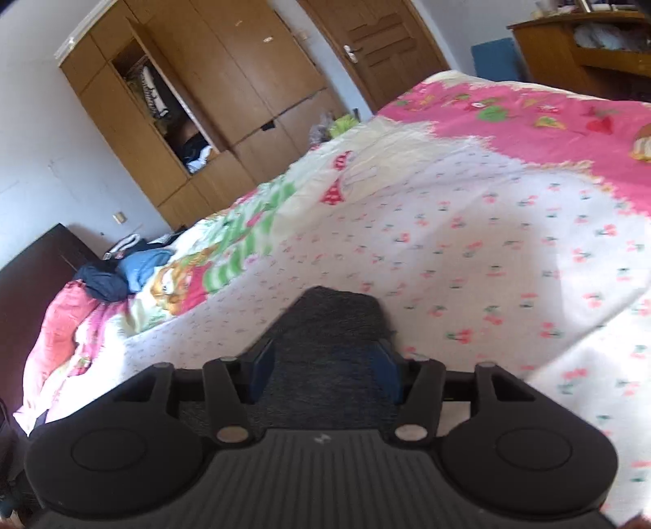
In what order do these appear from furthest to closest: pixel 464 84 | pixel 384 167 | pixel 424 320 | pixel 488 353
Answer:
pixel 464 84 → pixel 384 167 → pixel 424 320 → pixel 488 353

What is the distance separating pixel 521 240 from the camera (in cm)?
21.9

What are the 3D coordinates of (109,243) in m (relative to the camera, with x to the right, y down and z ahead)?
(-1.450, -0.204, 1.672)

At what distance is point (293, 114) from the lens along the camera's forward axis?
1.952m

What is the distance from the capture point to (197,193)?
2.244 m

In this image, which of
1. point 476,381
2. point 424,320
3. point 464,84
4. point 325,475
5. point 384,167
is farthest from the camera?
point 464,84

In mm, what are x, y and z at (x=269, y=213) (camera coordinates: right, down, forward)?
(-122, -141, 690)

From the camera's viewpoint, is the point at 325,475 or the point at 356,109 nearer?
the point at 325,475

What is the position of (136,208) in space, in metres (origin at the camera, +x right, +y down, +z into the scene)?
(-1.511, -0.524, 2.067)

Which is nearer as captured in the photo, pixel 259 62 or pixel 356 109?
pixel 259 62

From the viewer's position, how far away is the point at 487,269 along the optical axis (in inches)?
8.85

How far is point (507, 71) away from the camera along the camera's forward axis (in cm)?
137.8

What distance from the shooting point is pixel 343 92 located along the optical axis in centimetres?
236.6

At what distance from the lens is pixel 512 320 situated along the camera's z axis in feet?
0.587

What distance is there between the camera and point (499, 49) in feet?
4.420

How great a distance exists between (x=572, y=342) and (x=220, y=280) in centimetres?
56.5

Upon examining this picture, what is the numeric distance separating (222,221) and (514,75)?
1.979m

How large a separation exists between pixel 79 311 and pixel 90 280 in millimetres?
139

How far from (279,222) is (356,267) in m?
0.296

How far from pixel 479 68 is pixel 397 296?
2.438m

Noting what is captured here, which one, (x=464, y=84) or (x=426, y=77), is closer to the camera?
(x=464, y=84)

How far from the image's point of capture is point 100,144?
6.094ft

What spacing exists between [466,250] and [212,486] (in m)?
0.272
